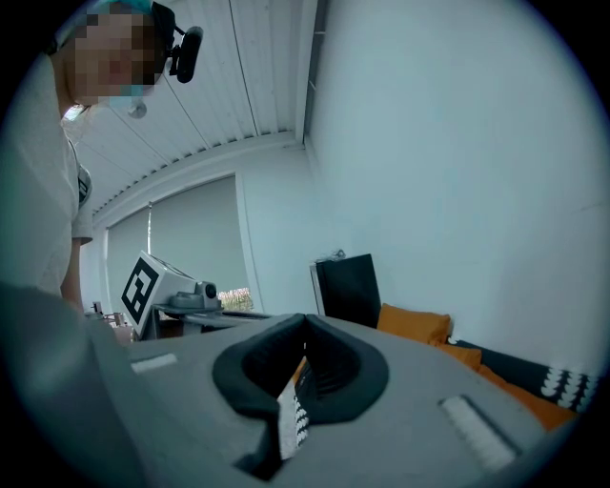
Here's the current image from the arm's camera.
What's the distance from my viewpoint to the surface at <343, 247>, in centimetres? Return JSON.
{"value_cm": 140}
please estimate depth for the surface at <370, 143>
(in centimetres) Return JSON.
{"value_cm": 71}
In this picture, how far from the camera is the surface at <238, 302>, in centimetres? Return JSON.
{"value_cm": 161}
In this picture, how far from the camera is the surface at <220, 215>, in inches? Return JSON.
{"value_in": 70}
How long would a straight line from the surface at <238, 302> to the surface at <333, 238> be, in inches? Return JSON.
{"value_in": 55}
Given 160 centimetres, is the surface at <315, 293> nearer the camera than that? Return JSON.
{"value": true}
